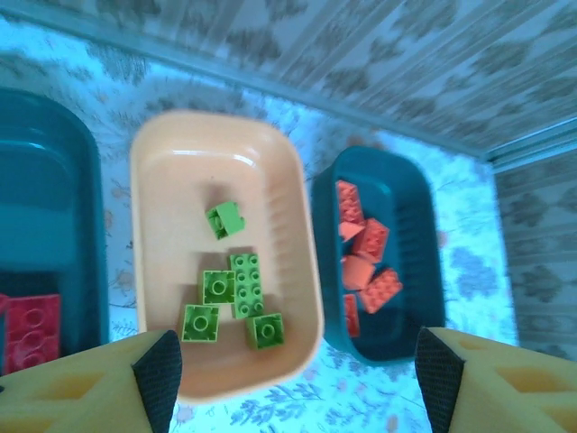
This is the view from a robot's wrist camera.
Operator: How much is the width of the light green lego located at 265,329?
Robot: Side to side, the width of the light green lego located at 265,329 is about 3.6 centimeters.
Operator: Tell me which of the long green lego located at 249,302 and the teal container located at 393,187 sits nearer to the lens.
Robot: Of the two, the long green lego located at 249,302 and the teal container located at 393,187, the one nearest the camera is the long green lego.
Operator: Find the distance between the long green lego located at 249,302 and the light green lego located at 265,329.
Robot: The 3D distance between the long green lego located at 249,302 and the light green lego located at 265,329 comes to 3.1 centimeters.
